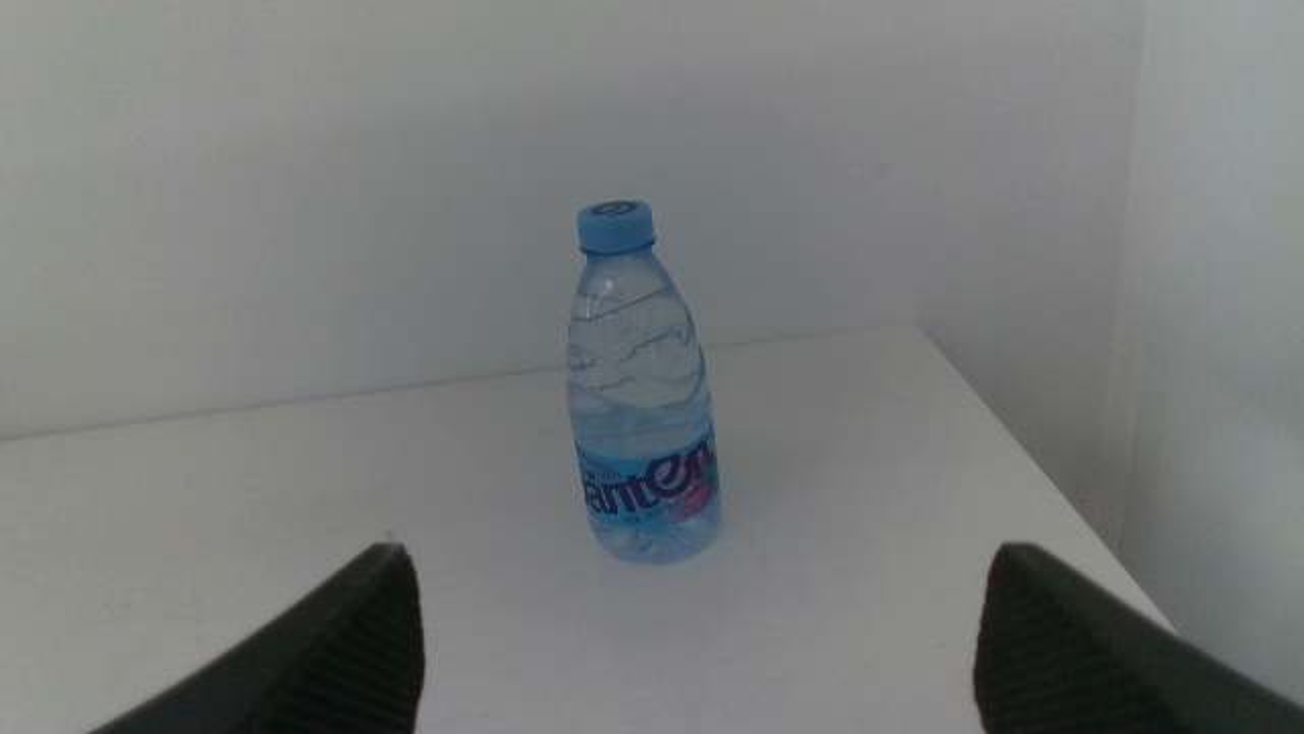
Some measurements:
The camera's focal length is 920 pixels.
(1) How wide is the bottle, for grasping purposes, in inches?
Solution: About 2.4 inches.
(2) How long is the bottle from one end to the other, in inches?
Solution: About 6.6 inches.
(3) So how far is the blue cap at (618,233) from the bottle at (640,394), in inches?
Solution: About 2.7 inches.
